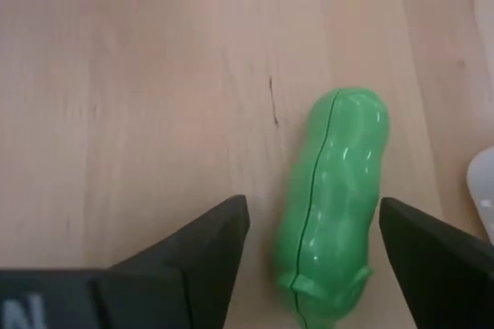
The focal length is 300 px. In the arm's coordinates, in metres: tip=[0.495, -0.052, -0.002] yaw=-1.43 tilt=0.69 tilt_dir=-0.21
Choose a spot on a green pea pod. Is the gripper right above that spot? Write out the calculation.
Green pea pod: pixel (333, 197)
Where the gripper would land: (314, 214)
Gap right in the picture ≈ -0.003 m
Gap up in the picture ≈ 0.002 m
Picture right, in the arm's axes = (cos(yaw), sin(yaw)) = (cos(-1.43), sin(-1.43)) = (0.140, -0.990)
Picture up, in the arm's axes = (-sin(yaw), cos(yaw)) = (0.990, 0.140)
Move = gap right × picture right + gap up × picture up = -0.003 × (0.140, -0.990) + 0.002 × (0.990, 0.140) = (0.002, 0.003) m
Goal = tip + move = (0.495, -0.052) + (0.002, 0.003) = (0.497, -0.049) m
Length of the move = √(0.002² + 0.003²) = 0.004 m
Lined up (within 0.02 m)? 0.004 < 0.02, so yes
